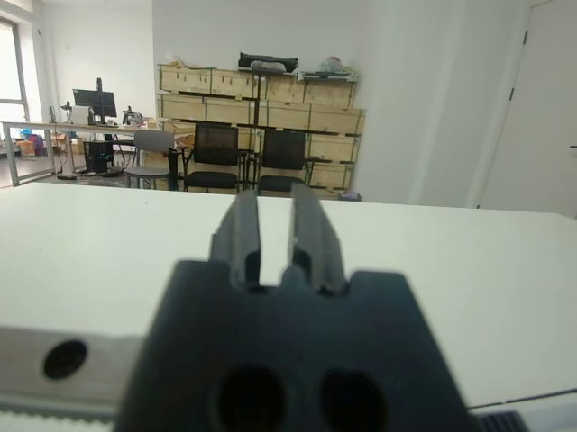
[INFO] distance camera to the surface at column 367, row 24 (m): 2.45
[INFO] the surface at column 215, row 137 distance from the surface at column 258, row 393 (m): 2.67
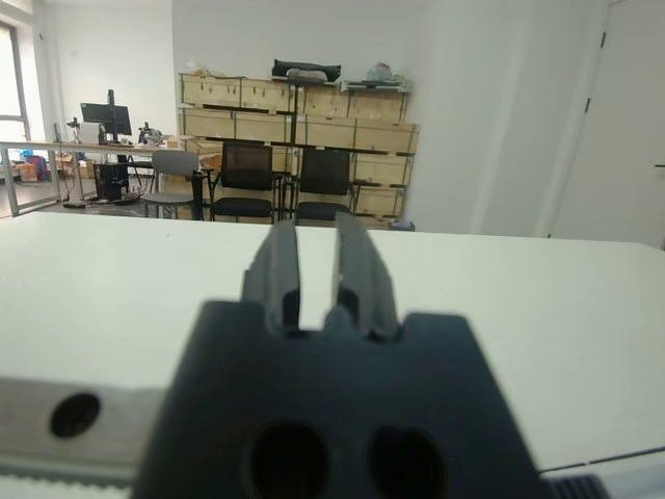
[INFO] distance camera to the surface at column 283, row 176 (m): 2.66
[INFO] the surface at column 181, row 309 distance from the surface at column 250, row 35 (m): 3.00
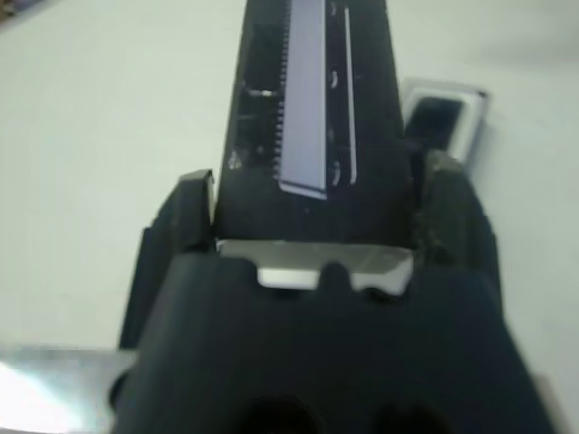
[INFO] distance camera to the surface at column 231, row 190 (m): 0.09
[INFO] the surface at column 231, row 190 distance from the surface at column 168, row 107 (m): 0.22
